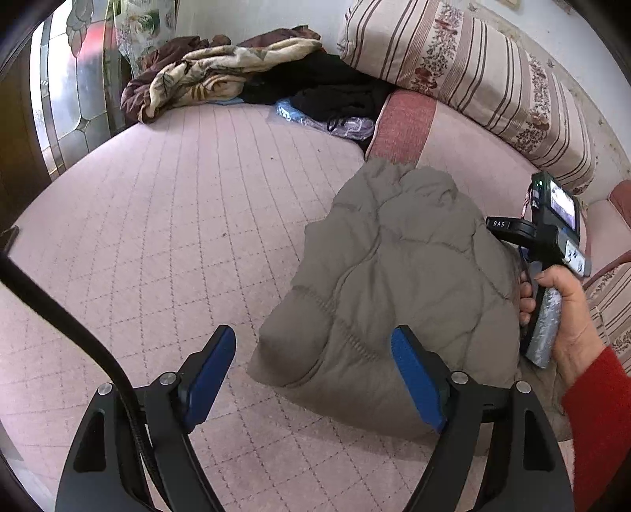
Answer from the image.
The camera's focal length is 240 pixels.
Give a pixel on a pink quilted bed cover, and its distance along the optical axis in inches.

<178, 221>, 10 inches

